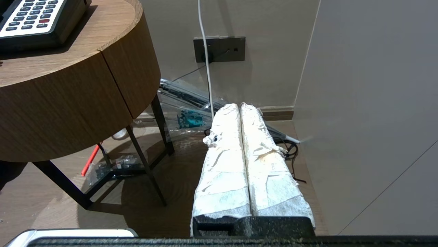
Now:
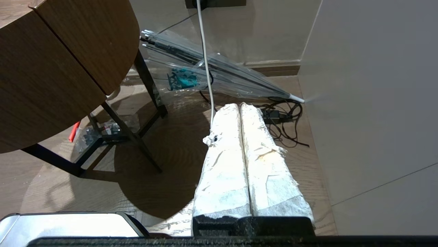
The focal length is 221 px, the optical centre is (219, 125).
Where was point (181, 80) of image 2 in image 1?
[188, 120]
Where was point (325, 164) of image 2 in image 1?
[322, 198]
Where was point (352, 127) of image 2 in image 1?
[339, 157]
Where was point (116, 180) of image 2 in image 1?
[122, 212]
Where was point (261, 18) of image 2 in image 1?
[257, 71]
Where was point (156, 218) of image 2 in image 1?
out of view
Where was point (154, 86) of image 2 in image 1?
[165, 125]
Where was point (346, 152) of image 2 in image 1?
[337, 181]
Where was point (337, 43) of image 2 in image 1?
[321, 88]
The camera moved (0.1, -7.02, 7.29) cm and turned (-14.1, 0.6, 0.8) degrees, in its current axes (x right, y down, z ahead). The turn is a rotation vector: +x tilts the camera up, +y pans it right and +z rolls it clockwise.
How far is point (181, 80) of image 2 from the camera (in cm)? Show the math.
In image 1: (188, 120)
Lens distortion: small
With the camera's turn undone = (188, 120) rotated by (14.1, -0.6, -0.8) degrees = (184, 65)
Disparity in y = 65 - 80 = -15 px
Pixels from centre = 65 - 125 = -60 px
Depth = (focal length * move down - pixels from centre * move ahead) / disparity = (221 * (-7.02) - (-60) * 7.29) / (-15) = (-1551.42 - (-437.4)) / (-15) = -1114.02 / (-15) = 74.3 cm
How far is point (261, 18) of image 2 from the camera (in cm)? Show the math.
In image 1: (257, 71)
Lens distortion: small
With the camera's turn undone = (257, 71) rotated by (14.1, -0.6, -0.8) degrees = (257, 8)
Disparity in y = 8 - 18 = -10 px
Pixels from centre = 8 - 125 = -117 px
Depth = (focal length * move down - pixels from centre * move ahead) / disparity = (221 * (-7.02) - (-117) * 7.29) / (-10) = (-1551.42 - (-852.93)) / (-10) = -698.49 / (-10) = 69.8 cm
